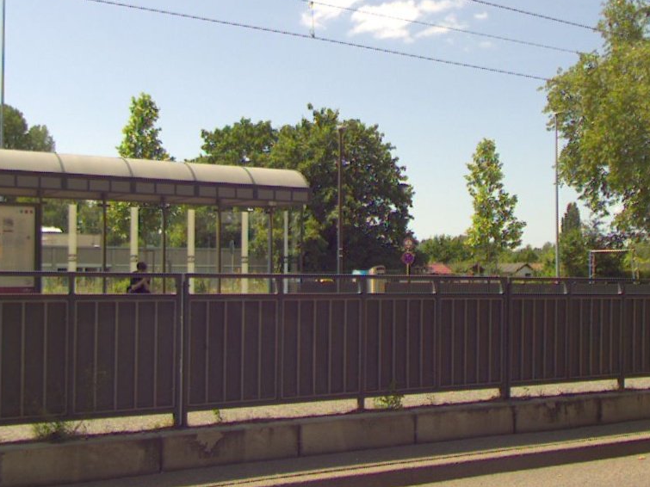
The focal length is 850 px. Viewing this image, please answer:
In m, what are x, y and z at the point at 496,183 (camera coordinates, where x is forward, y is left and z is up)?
(46.92, -9.25, 3.14)

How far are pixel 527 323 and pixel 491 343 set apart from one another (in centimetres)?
43

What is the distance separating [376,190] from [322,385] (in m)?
72.0

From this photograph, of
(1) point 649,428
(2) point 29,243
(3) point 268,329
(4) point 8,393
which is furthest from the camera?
(2) point 29,243

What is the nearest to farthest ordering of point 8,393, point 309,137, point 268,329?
1. point 8,393
2. point 268,329
3. point 309,137

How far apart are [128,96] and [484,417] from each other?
32138mm

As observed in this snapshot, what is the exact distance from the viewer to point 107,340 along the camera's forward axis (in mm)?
5117

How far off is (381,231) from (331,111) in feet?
36.7

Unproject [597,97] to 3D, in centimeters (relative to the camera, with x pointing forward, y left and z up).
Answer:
(4470, -1396, 720)

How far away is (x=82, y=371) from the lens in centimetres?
499

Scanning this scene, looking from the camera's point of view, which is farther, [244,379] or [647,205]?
[647,205]

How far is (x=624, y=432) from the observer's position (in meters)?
7.14

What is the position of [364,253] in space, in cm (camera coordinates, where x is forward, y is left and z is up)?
(7218, -329, -79)

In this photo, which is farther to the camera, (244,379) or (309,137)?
(309,137)

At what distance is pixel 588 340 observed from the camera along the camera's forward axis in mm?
7518

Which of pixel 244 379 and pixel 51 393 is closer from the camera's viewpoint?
pixel 51 393

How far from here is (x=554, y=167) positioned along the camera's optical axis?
56216 mm

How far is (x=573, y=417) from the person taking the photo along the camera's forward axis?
7207 mm

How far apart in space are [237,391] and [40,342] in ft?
4.47

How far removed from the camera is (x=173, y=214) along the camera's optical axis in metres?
36.8

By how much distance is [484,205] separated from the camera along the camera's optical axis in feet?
149

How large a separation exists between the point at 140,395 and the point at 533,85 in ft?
171

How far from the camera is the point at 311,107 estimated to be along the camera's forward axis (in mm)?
75798
